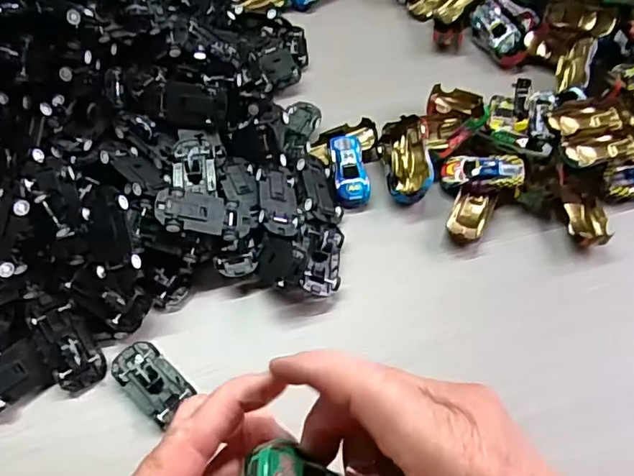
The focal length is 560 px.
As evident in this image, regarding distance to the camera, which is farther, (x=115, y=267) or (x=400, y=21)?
(x=400, y=21)

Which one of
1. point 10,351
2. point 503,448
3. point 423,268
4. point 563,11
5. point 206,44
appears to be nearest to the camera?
point 503,448

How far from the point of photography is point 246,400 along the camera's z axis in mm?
218

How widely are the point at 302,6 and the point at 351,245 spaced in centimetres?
30.4

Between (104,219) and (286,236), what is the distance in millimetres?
122

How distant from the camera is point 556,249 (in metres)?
0.418

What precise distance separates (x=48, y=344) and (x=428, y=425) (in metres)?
0.273

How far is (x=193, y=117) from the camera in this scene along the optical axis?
1.427 feet

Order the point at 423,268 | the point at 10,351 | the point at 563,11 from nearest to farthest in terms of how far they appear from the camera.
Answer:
the point at 10,351 < the point at 423,268 < the point at 563,11

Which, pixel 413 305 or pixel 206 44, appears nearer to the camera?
pixel 413 305

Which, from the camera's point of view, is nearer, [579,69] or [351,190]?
[351,190]

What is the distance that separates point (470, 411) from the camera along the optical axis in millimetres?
184

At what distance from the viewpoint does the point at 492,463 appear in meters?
0.171

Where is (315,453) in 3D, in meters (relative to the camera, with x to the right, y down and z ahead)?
(-0.001, 0.088, 0.228)

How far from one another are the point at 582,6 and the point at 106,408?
0.536 m

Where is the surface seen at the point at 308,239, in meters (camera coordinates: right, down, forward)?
(-0.006, 0.001, 0.403)

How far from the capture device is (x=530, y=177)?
1.463 ft

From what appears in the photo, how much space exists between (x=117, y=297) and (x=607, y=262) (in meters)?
0.345

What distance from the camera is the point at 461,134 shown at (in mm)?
442

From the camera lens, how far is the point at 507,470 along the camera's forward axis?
17.4cm

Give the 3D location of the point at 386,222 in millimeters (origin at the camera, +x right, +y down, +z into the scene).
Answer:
(53, -12, 426)

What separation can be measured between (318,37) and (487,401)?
472 mm

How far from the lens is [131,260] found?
0.354 metres
